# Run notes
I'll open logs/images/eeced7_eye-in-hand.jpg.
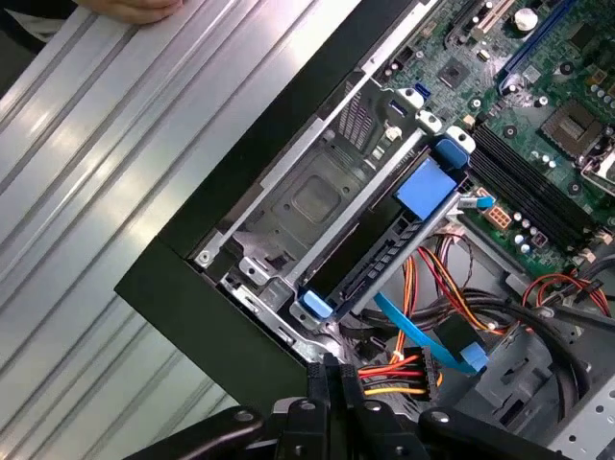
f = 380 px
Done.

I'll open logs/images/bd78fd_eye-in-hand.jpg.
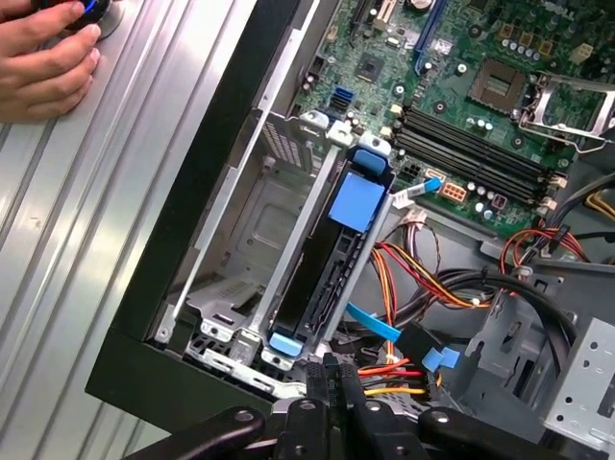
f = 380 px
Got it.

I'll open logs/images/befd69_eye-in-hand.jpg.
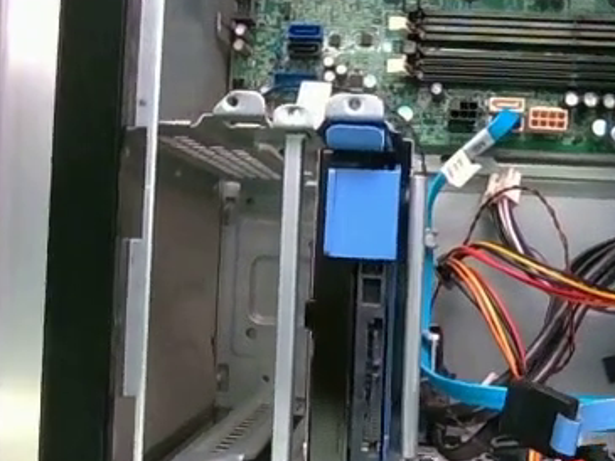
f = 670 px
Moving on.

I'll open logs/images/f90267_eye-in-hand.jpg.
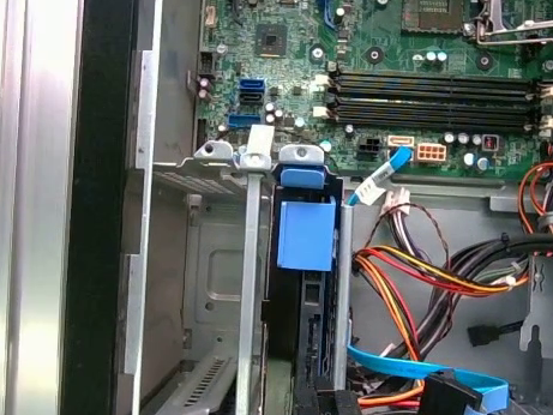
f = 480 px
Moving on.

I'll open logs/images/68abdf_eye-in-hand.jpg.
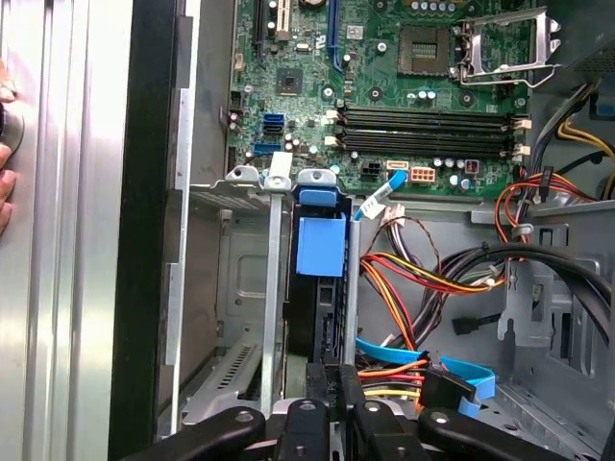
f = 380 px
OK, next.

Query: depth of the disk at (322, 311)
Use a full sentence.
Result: From the viewpoint of this photo, the disk at (322, 311) is 17.9 cm away.
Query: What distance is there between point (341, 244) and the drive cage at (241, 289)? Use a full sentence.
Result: The straight-line distance between point (341, 244) and the drive cage at (241, 289) is 17.8 cm.
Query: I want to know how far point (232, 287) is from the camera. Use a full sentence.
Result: Point (232, 287) lies at roughly 33.1 cm from the camera.
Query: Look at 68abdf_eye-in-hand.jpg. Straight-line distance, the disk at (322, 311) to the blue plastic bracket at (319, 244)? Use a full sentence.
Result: The straight-line distance between the disk at (322, 311) and the blue plastic bracket at (319, 244) is 3.2 cm.
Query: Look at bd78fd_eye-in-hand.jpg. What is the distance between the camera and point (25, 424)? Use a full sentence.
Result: Point (25, 424) sits 36.9 cm from the camera.
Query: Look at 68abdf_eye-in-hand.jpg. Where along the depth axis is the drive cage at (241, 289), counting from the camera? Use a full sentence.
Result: The camera's distance to the drive cage at (241, 289) comes out to 33.1 cm.
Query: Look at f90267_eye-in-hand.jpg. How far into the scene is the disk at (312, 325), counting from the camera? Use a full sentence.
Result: From where the picture was taken, the disk at (312, 325) is about 18.8 cm away.
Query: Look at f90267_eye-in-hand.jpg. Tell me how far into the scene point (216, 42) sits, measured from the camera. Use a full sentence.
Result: Along the camera's viewing axis, point (216, 42) is 33.7 cm out.
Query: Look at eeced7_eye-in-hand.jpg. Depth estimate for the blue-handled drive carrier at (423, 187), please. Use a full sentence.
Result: Seen from the camera, the blue-handled drive carrier at (423, 187) lies at a depth of 19.8 cm.
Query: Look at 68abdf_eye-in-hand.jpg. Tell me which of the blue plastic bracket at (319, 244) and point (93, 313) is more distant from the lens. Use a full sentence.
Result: Given the blue plastic bracket at (319, 244) and point (93, 313), the farther one from the lens is point (93, 313).
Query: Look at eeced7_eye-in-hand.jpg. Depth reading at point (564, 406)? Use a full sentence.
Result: The camera's distance to point (564, 406) comes out to 22.4 cm.
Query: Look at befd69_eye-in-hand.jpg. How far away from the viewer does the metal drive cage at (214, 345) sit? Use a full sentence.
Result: Relative to the camera, the metal drive cage at (214, 345) sits at a depth of 35.1 cm.
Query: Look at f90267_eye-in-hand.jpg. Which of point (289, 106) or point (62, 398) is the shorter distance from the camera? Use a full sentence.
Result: For point (289, 106) versus point (62, 398), closer to the camera is point (62, 398).
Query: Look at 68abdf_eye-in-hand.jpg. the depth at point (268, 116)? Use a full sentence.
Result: The depth of point (268, 116) is 31.2 cm.
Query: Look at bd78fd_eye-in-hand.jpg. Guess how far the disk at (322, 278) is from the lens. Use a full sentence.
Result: The range from the camera to the disk at (322, 278) is 20.3 cm.
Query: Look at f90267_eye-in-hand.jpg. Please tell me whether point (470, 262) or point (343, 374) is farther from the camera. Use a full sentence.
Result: Depth comparison of point (470, 262) and point (343, 374): the farther is point (470, 262).
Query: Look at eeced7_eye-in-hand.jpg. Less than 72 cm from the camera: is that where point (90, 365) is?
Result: Yes.
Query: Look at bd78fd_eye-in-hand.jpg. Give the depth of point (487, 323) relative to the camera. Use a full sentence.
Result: The image puts point (487, 323) at a depth of 29.4 cm.
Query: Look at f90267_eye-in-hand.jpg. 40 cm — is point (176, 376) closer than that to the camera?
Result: Yes.
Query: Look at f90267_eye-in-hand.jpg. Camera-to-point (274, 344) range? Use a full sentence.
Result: The camera is separated from point (274, 344) by 18.7 cm.
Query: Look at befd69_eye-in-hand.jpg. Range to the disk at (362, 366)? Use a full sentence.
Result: The range from the camera to the disk at (362, 366) is 20.0 cm.
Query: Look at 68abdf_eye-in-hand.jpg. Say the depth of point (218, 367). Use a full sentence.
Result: The depth at point (218, 367) is 25.8 cm.
